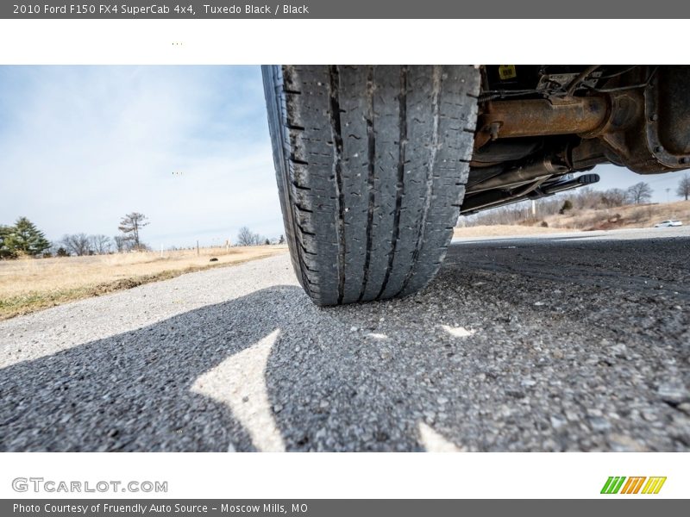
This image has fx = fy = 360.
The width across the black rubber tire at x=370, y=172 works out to 31cm.
